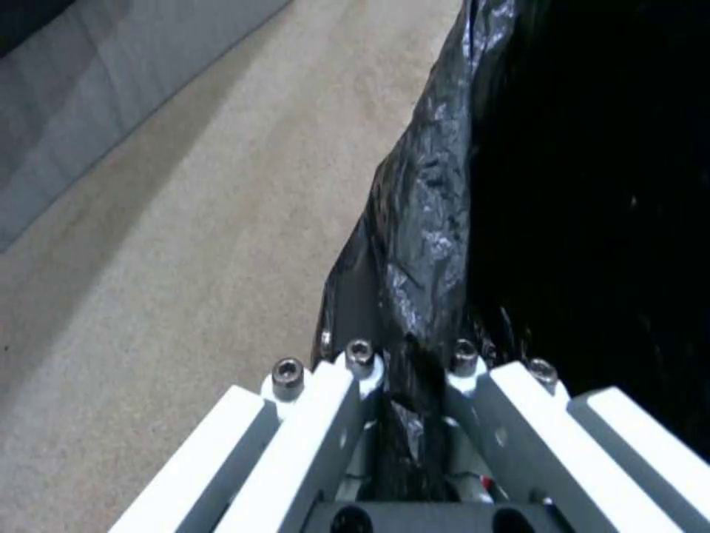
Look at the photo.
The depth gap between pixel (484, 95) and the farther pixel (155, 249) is 361 mm.
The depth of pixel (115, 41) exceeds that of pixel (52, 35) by 66 mm.
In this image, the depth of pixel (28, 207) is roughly 475 mm.
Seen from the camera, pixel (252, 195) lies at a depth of 540 mm.
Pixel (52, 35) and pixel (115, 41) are 77 mm apart.
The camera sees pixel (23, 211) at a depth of 471 mm.
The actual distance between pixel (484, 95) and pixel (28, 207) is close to 595 mm.
